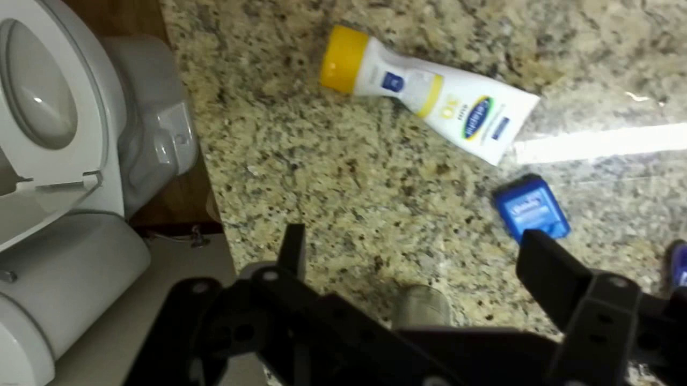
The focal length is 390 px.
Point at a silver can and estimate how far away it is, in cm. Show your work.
Position in the image: (422, 307)
Edge pixels: (395, 307), (449, 306)
Apparent size = √((449 − 395)² + (307 − 306)²) = 54 px
Real size ≈ 5.0 cm
Distance = focal length × real size ÷ apparent size = 390 × 5.0 ÷ 54 = 36.1 cm
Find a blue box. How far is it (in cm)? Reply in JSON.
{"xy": [531, 209], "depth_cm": 31.4}
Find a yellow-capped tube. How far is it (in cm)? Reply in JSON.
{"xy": [435, 91], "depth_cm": 28.5}
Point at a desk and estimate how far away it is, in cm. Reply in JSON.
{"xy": [343, 198], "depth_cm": 36.9}
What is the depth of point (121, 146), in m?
1.02
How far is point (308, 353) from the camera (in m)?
0.10
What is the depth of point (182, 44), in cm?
35.9
